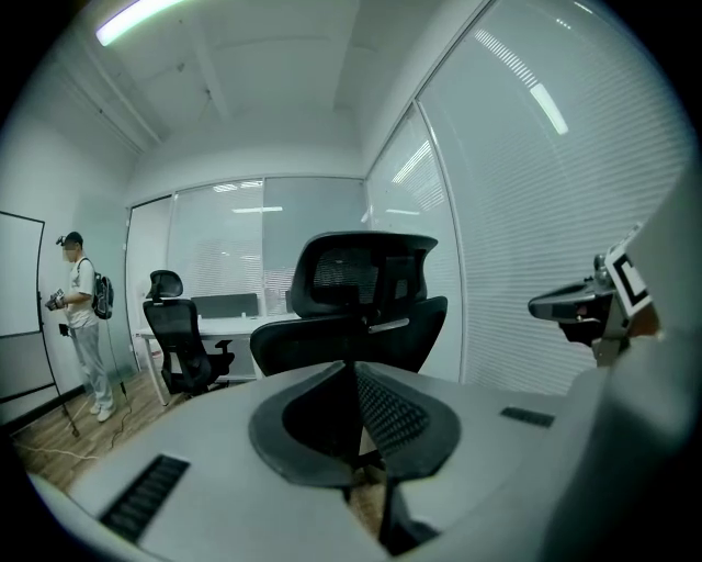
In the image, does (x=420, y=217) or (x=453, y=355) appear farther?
(x=420, y=217)

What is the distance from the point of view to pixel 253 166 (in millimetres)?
1687

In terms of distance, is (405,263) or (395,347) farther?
(395,347)

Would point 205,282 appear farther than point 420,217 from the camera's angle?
Yes

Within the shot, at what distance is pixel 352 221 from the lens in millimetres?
1977

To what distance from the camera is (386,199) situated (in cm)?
155.2

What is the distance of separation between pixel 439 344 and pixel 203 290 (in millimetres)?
2328

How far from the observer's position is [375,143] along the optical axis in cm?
159.6

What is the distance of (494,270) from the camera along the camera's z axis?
24.58 inches

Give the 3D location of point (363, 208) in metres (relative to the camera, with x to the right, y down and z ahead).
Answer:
(0.155, -0.942, 2.026)

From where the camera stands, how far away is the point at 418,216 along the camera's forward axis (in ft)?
3.69

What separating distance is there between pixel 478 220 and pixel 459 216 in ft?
0.44

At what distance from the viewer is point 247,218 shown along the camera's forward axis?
5.449 ft

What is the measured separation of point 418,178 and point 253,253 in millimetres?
1746

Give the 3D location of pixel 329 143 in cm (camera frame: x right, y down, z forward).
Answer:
(-31.3, -196.8, 195.1)

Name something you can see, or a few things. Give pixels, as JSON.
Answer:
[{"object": "person", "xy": [78, 319]}]

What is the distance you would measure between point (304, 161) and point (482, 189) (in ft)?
6.85

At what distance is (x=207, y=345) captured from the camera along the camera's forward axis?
144.4 centimetres
